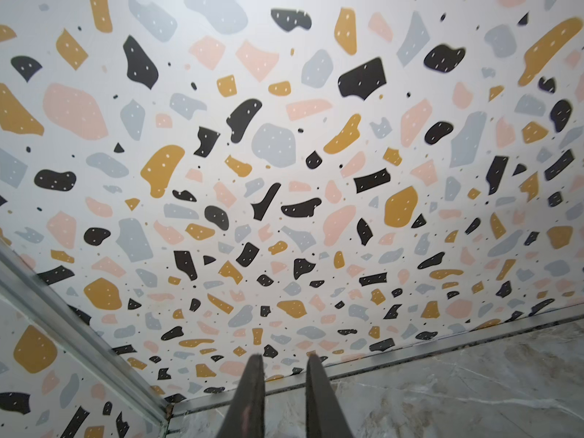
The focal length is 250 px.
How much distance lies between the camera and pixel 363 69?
0.298 meters

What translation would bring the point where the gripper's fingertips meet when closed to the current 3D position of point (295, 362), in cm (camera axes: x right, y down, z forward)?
(0.9, 25.0, 44.8)

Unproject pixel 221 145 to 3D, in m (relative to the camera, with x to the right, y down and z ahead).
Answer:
(-0.091, -0.087, 0.316)

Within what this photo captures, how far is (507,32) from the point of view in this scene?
0.979 ft

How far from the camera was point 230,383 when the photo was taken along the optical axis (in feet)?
1.812

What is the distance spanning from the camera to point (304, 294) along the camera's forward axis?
0.451m

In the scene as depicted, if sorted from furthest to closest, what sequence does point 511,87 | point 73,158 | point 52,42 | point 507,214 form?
point 507,214 → point 511,87 → point 73,158 → point 52,42

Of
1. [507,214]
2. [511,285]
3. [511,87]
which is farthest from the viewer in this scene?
[511,285]

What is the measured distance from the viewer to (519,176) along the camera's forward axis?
15.20 inches

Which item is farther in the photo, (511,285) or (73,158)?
(511,285)

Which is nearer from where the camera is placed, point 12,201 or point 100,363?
point 12,201

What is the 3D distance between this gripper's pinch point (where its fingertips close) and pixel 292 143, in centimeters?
27.5

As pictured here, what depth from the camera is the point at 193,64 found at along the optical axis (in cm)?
27.5

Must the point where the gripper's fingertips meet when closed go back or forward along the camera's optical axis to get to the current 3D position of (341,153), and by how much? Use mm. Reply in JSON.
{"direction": "forward", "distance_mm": 247}

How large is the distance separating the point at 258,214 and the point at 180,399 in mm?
494

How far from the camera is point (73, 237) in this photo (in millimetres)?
345

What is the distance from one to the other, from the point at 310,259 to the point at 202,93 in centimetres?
27.3

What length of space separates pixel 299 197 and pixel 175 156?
0.174 meters

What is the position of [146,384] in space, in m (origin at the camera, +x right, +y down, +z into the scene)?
(-0.313, 0.333, 0.512)

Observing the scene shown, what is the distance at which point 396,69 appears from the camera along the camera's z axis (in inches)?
11.93

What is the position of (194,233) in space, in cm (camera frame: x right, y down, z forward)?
(-14.7, 2.1, 36.7)

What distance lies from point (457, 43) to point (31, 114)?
0.491m

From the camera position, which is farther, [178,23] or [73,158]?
[73,158]

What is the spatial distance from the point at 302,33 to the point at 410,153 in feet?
0.663

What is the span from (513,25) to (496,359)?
0.518m

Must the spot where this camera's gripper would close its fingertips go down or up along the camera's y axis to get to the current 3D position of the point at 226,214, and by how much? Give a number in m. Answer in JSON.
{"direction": "up", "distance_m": 0.059}

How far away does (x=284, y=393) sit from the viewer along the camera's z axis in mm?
508
